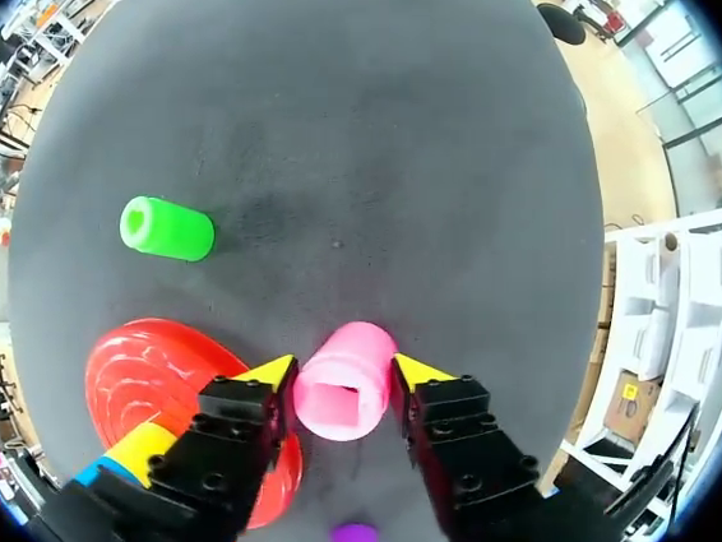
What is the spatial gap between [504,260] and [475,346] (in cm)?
5.2

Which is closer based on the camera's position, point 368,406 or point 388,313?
point 368,406

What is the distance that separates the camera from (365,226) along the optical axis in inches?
5.48

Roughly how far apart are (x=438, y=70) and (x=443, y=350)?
18.2 centimetres

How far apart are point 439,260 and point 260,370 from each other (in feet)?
0.338

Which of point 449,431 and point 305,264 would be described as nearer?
point 449,431

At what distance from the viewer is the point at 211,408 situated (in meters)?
0.062

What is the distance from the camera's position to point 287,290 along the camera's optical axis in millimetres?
137

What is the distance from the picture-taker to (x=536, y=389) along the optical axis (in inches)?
5.65

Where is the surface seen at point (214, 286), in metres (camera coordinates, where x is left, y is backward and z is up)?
(0.081, -0.134, -0.009)

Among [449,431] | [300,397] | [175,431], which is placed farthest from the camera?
[175,431]

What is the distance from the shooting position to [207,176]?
0.441 ft

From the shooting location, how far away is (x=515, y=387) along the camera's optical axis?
0.143 meters

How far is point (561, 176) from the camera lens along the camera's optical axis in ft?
0.479

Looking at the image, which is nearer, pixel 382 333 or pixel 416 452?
pixel 416 452

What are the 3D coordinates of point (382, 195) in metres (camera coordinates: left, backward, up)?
(-0.011, -0.140, 0.040)

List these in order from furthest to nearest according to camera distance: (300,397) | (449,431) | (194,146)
(194,146), (300,397), (449,431)

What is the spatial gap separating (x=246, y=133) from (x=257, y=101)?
0.025 metres

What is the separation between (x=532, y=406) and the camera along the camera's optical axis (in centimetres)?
14.3

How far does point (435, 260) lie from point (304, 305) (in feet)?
0.240

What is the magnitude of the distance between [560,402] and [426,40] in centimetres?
29.2

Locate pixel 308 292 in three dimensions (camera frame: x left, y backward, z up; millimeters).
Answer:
(27, -137, -11)

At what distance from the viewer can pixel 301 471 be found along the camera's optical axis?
13.3cm
